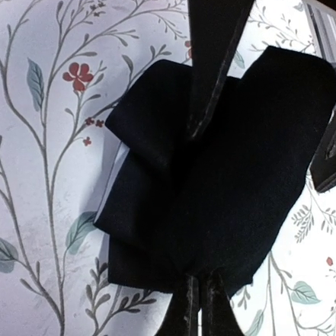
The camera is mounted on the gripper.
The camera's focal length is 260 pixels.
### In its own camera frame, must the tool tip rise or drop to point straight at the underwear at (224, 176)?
up

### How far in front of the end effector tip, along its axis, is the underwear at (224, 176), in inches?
0.7

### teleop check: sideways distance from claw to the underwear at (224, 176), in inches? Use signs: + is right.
+0.3

